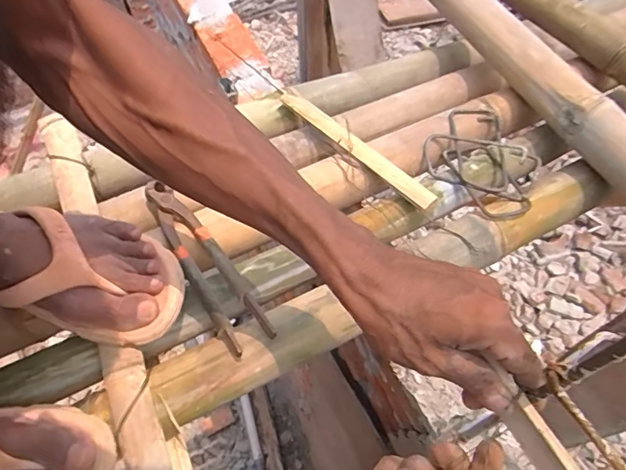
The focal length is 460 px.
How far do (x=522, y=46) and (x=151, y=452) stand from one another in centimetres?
59.1

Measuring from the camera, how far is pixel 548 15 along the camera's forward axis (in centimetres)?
63.5

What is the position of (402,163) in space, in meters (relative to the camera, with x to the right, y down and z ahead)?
(0.107, -0.085, 0.546)

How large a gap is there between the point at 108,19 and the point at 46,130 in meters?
0.338

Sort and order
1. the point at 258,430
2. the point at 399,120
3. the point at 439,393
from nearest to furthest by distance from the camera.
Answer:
the point at 439,393, the point at 399,120, the point at 258,430

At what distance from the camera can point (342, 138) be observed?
21.42 inches

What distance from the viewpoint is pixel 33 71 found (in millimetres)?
283

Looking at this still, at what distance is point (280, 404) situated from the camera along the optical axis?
226.4 centimetres

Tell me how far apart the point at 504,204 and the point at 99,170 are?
0.464 m

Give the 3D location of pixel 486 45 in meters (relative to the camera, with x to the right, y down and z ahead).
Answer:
(0.227, -0.247, 0.600)

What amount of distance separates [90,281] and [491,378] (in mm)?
332

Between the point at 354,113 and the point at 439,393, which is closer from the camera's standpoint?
the point at 439,393

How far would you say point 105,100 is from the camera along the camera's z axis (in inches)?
11.13

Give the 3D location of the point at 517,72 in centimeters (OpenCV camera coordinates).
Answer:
(25.2, -20.0, 56.7)

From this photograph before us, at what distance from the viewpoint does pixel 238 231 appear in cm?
50.3

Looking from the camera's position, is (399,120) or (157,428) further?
(399,120)

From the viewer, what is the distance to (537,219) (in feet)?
1.690

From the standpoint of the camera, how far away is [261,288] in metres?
0.486

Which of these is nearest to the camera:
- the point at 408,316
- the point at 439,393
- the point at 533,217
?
the point at 408,316

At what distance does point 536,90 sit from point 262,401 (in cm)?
207.4

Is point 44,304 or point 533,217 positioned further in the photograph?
point 533,217

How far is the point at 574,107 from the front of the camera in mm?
514

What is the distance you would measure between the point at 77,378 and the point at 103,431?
0.074 m
